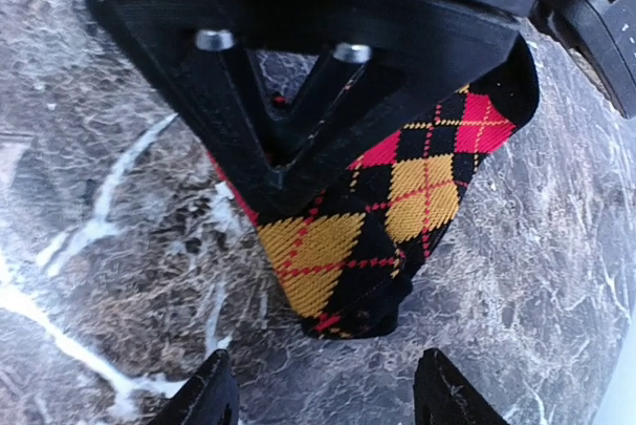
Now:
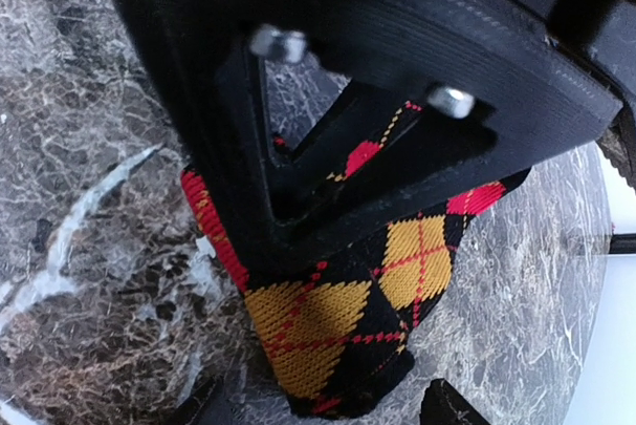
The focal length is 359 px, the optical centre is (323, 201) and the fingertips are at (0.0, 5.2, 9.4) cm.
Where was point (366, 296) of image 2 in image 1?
[360, 226]
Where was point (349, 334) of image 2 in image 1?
[345, 259]
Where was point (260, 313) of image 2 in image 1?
[269, 245]
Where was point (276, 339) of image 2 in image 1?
[283, 266]
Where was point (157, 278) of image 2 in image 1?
[184, 219]
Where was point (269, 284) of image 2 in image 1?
[276, 221]
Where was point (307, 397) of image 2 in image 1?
[312, 315]
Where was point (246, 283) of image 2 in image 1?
[257, 221]
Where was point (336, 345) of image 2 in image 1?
[334, 269]
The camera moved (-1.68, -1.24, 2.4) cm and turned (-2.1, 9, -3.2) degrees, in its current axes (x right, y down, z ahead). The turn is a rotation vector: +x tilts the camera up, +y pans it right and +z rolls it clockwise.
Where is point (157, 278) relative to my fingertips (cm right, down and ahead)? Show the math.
Same point in image 1: (184, 219)
Lens distortion: too large to triangulate
Depth ~ 8.5 cm
Right of the camera ~ -4.3 cm
Down from the camera ~ 2.0 cm
From the fingertips = (right, down, depth) - fingertips = (-4.3, 2.0, 8.5) - (0.0, 5.2, 9.4) = (-4.3, -3.2, -0.9) cm
Is that point where the fingertips would close? no
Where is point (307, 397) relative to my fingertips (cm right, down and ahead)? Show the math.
Same point in image 1: (312, 315)
Lens distortion: too large to triangulate
Depth ~ 8.6 cm
Right of the camera ~ -0.4 cm
Down from the camera ~ 5.2 cm
From the fingertips = (right, down, depth) - fingertips = (-0.4, 5.2, 8.6) - (0.0, 5.2, 9.4) = (-0.4, 0.0, -0.8) cm
Is that point where the fingertips would close? yes
